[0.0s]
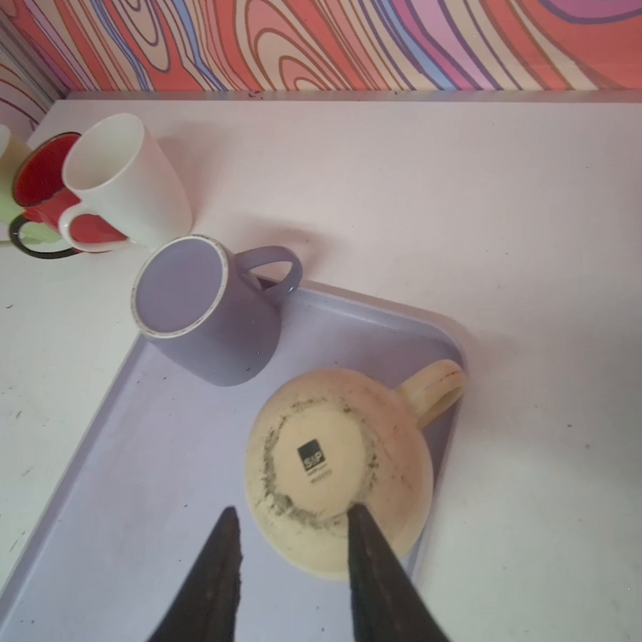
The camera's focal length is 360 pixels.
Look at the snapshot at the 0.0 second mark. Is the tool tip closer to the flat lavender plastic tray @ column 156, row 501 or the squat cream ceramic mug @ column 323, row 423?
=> Looks like the squat cream ceramic mug.
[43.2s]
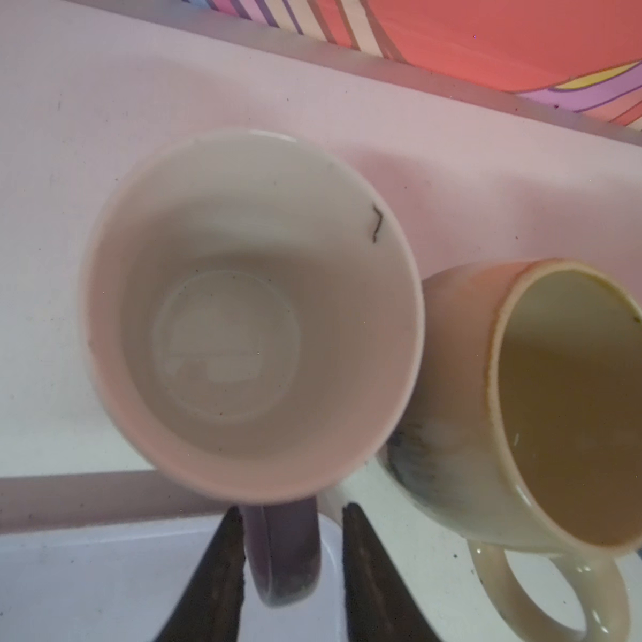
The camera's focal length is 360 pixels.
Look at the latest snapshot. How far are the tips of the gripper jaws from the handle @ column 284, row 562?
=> Around 0.9 centimeters to the handle @ column 284, row 562.
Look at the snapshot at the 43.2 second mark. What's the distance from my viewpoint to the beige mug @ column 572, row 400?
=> I'd estimate 14.8 centimeters.
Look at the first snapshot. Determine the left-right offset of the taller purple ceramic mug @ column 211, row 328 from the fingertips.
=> 4.6 centimeters to the left.
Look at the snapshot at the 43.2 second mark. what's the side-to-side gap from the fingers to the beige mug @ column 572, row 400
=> Roughly 12.0 centimeters to the right.
